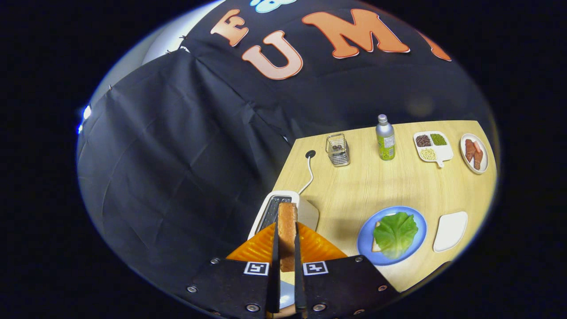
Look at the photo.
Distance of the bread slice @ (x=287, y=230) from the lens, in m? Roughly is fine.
The bread slice @ (x=287, y=230) sits about 0.12 metres away.
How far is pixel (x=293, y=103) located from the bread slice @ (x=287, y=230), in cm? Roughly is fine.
Roughly 86 centimetres.
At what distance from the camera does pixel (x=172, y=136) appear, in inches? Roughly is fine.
That's 25 inches.
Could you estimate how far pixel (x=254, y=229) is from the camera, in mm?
It's about 374 millimetres away.
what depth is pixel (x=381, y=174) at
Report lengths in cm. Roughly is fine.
Estimated at 43 centimetres.
